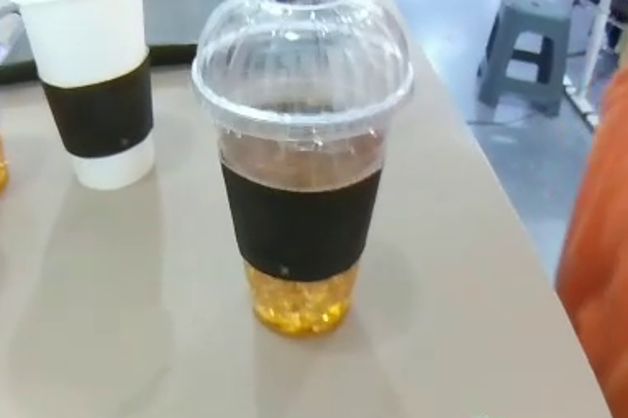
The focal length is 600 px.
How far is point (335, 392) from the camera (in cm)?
29.5
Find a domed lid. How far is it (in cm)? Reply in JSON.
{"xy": [300, 59], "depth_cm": 20.2}
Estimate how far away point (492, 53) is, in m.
2.09
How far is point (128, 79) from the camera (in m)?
0.36
